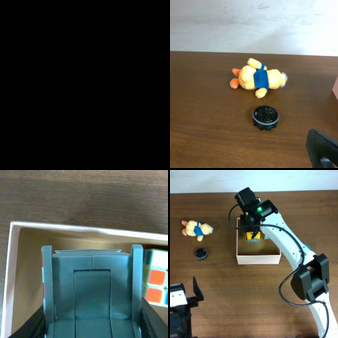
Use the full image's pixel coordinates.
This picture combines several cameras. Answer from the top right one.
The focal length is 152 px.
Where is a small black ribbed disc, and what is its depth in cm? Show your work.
Position in the image: (266, 116)
Edge pixels: (253, 118), (278, 118)
Apparent size = 278 − 253 = 25 px
Real size ≈ 5.0 cm
Depth = focal length × real size ÷ apparent size = 152 × 5.0 ÷ 25 = 30.4 cm
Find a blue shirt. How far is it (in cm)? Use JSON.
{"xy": [259, 79], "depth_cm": 37.2}
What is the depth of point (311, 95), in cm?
38.1
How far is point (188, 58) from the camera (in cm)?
59.8
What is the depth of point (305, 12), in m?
0.495
